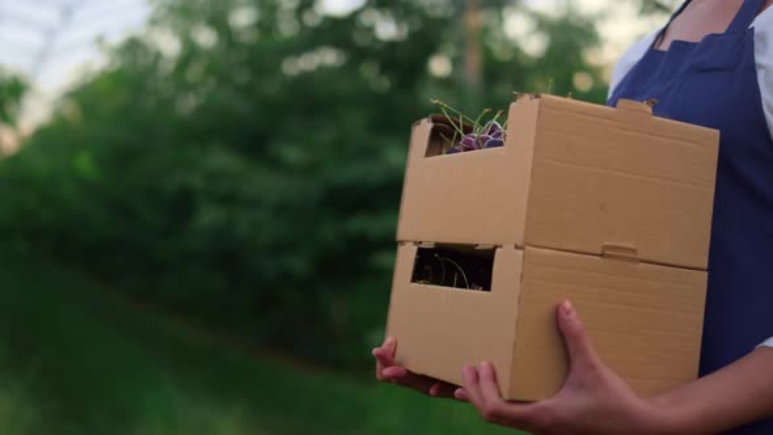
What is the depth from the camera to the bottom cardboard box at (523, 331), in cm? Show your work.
Edge pixels: (388, 311), (701, 341)
Real size parallel to the image plane ≈ 36.6 cm
Size in the image = sqrt((701 - 388)^2 + (341 - 311)^2) = 314 px
Focal length ≈ 920 px
Depth = focal length * real size / size in the image = 920 * 36.6 / 314 = 107.2 cm
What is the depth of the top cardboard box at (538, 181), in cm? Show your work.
Edge pixels: (406, 161), (714, 189)
Real size parallel to the image plane ≈ 36.7 cm
Size in the image = sqrt((714 - 406)^2 + (189 - 161)^2) = 309 px
Depth = focal length * real size / size in the image = 920 * 36.7 / 309 = 109.3 cm
